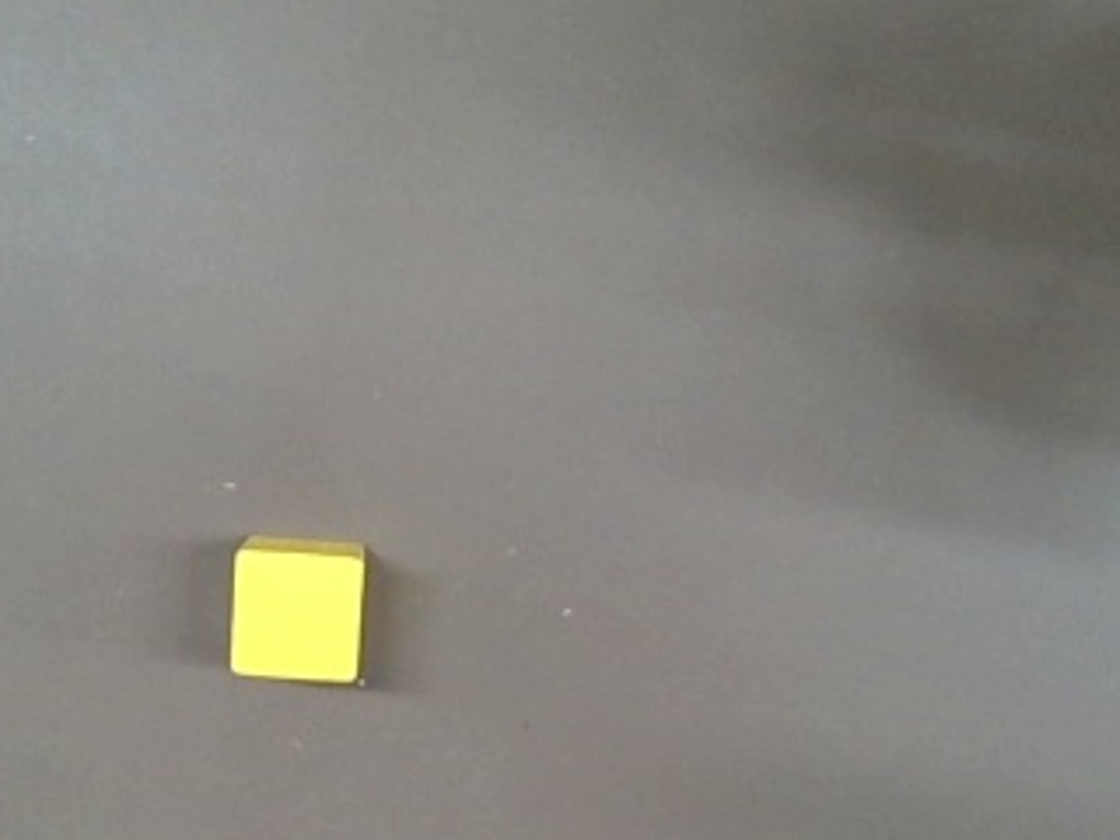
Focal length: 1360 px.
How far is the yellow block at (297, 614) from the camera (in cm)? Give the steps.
True size ~ 5.3 cm
Edge pixels: (292, 677), (303, 540)
Size in pixels = sqrt((303 - 292)**2 + (677 - 540)**2) = 137 px
Distance = focal length * true size / size in pixels = 1360 * 5.3 / 137 = 52.6 cm
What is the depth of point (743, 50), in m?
0.540
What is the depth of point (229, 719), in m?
0.587
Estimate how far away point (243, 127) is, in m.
0.546
